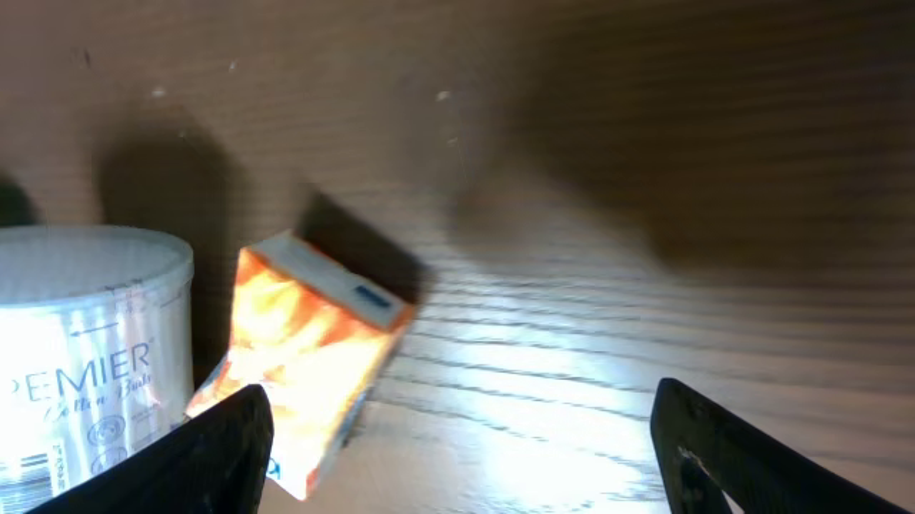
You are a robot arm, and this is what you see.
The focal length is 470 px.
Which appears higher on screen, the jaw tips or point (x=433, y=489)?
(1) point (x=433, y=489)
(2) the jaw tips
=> 2
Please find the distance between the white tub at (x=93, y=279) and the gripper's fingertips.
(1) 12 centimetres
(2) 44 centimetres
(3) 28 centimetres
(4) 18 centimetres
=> 1
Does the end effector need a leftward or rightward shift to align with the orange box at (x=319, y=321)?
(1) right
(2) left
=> 2
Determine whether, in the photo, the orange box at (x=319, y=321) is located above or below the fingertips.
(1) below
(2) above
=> 2
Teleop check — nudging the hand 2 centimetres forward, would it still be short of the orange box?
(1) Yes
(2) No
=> 1
